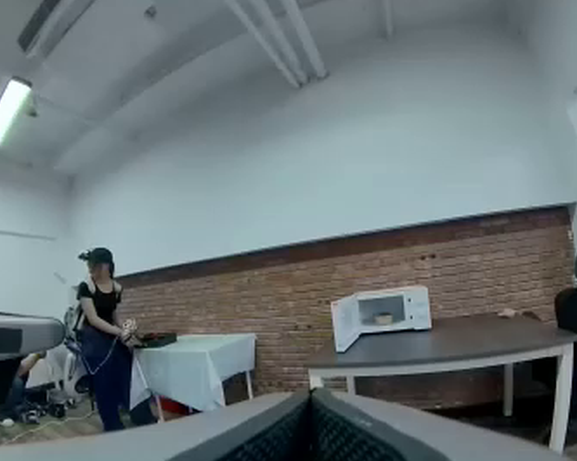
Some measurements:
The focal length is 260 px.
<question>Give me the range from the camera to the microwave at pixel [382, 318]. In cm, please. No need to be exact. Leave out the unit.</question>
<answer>146</answer>
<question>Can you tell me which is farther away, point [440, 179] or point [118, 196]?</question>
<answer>point [118, 196]</answer>
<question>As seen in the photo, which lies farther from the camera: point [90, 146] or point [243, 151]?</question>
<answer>point [90, 146]</answer>
